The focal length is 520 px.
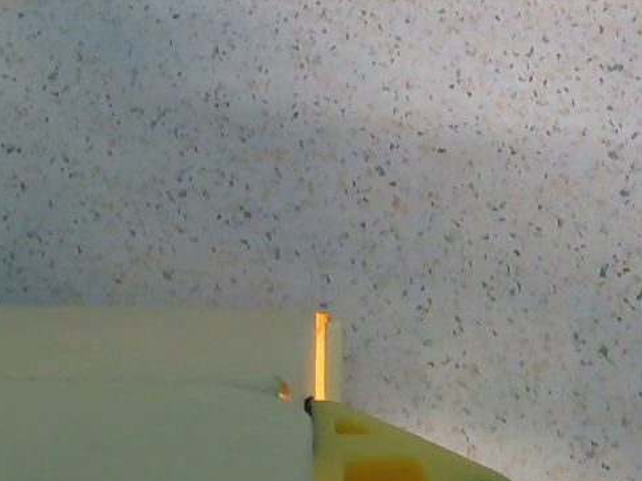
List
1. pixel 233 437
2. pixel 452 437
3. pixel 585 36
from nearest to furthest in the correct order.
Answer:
pixel 233 437 < pixel 452 437 < pixel 585 36

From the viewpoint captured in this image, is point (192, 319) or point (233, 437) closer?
point (233, 437)

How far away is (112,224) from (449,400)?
0.151 meters

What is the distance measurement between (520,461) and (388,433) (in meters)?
0.142

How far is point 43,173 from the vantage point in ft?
0.712

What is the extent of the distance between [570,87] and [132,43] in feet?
0.658

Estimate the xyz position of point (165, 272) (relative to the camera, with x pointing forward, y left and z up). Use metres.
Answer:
(0.207, 0.063, -0.013)

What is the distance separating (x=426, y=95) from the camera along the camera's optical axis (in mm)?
234

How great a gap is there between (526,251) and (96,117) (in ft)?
0.630

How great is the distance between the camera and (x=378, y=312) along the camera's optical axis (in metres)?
0.206

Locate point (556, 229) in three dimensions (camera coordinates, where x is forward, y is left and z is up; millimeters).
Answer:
(218, -96, 4)

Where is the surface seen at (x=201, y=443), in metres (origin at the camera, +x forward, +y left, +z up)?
(0.072, 0.017, -0.028)

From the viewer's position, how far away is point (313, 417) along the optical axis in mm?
82

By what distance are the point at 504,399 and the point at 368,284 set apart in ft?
0.217

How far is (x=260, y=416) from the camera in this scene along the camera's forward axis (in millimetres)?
80

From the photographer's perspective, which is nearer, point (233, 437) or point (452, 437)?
point (233, 437)

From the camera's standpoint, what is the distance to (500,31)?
0.802 ft

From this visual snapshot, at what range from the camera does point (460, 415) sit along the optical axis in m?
0.197

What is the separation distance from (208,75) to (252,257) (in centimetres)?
8.8

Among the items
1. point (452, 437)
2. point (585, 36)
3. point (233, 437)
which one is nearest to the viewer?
point (233, 437)

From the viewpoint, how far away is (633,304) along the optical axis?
211 mm

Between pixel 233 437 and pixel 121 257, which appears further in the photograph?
pixel 121 257

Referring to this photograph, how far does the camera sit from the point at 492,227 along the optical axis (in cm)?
21.8
